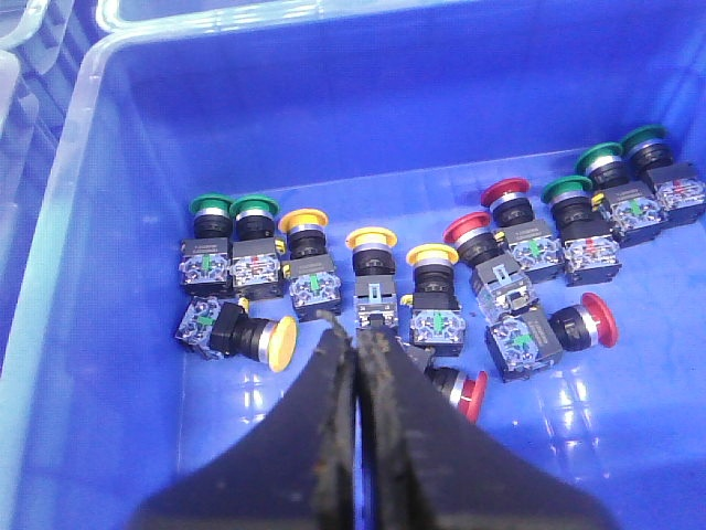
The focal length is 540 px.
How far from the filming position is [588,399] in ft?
1.162

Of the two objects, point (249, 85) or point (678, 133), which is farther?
point (678, 133)

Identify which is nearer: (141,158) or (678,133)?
(141,158)

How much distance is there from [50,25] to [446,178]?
1.034 ft

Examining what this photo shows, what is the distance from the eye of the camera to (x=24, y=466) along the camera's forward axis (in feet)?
0.677

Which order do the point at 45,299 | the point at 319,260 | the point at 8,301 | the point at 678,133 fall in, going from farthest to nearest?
the point at 678,133, the point at 319,260, the point at 8,301, the point at 45,299

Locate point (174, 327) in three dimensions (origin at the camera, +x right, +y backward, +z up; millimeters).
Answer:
(-124, -376, -60)

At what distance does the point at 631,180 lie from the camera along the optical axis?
427 millimetres

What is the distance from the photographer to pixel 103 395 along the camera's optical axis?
0.271 m

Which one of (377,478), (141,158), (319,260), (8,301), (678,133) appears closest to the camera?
(377,478)

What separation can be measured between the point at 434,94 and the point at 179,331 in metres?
0.244

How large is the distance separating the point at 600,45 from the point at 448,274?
188 millimetres

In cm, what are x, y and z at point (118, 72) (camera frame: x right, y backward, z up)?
(-14.5, -33.6, 10.3)

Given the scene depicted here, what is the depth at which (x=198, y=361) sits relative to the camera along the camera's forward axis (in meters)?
0.383

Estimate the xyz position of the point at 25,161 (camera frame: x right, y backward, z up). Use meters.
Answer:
(-0.197, -0.328, 0.047)

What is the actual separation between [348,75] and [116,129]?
0.497 feet

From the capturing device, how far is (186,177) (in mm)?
418

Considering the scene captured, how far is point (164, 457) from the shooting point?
335 millimetres

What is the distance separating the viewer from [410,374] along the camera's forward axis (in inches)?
3.64

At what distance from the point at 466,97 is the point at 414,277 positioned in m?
0.138

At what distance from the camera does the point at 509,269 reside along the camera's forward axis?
37.3cm

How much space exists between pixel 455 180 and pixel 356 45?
0.154 meters

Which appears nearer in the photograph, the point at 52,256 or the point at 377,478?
the point at 377,478
